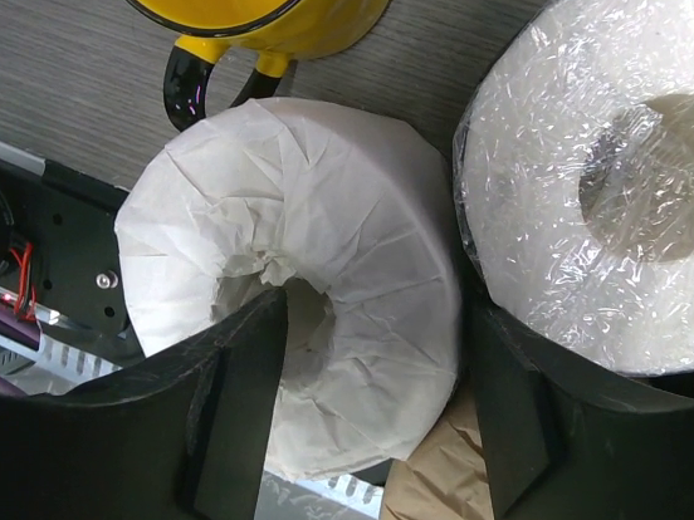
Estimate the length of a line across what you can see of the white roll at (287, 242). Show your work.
Real size ≈ 10.8 cm
Opposite edges: (268, 99), (319, 478)
Size in the image = √((319 − 268)² + (478 − 99)²) = 382 px
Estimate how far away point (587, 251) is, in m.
0.121
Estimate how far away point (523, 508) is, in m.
0.090
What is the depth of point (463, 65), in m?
0.210
